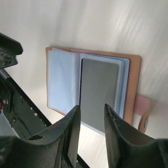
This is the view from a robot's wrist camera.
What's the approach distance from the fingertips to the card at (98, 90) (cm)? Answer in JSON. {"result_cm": 3.5}
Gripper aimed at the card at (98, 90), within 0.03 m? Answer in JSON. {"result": true}
